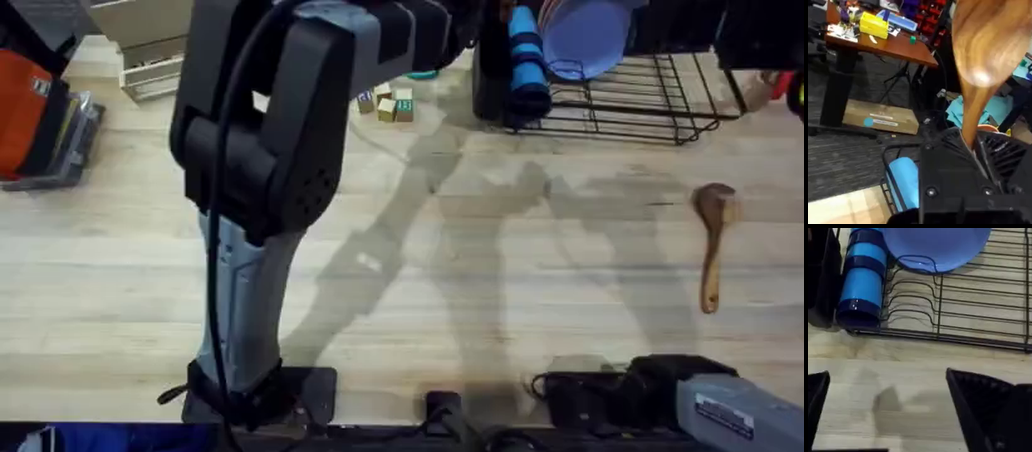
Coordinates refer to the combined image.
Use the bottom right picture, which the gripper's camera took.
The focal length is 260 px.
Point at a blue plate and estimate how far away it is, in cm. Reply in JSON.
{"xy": [938, 242], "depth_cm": 47.0}
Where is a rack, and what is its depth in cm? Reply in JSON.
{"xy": [988, 306], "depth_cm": 50.6}
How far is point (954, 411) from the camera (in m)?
0.460
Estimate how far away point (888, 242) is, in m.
0.467
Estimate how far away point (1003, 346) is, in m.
0.481
